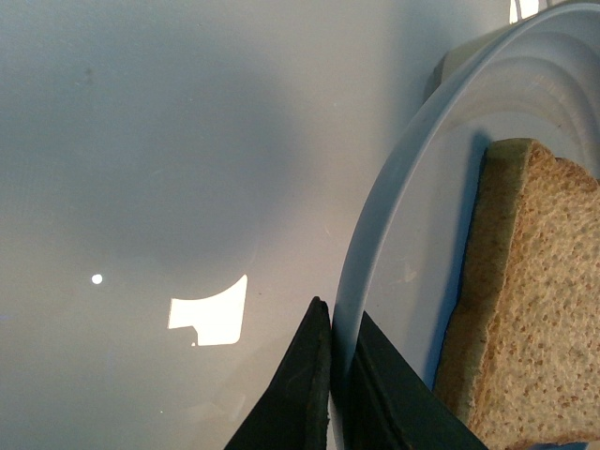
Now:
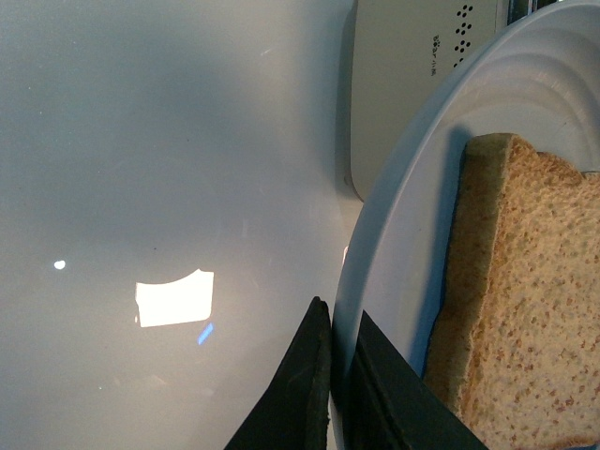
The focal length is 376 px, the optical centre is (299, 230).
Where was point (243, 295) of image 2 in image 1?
hidden
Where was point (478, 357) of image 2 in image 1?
moved
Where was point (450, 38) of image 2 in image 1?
hidden
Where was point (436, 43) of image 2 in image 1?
hidden
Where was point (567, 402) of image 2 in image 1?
moved
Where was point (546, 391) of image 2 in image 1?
moved
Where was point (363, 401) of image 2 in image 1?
on the gripper
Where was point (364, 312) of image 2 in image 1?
on the gripper
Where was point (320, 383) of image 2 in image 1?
on the gripper
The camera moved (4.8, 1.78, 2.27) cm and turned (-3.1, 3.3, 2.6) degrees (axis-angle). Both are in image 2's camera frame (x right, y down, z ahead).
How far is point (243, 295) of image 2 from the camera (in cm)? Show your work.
In image 1: hidden, so can't triangulate
Estimated depth ≈ 34.7 cm
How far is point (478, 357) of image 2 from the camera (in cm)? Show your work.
In image 1: it moved, so can't triangulate
Estimated depth ≈ 12.5 cm
